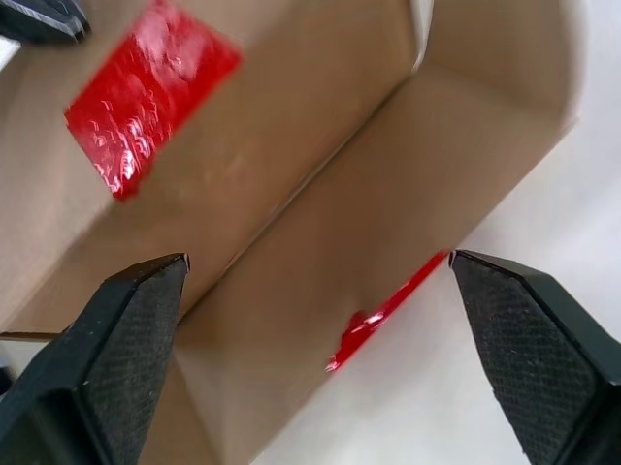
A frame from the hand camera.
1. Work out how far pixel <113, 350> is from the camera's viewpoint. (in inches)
2.4
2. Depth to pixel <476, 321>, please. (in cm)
9.1
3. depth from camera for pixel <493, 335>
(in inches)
3.3
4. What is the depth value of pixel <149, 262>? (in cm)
9.3
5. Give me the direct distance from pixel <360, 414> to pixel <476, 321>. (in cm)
4.6
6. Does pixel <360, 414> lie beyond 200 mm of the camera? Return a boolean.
false
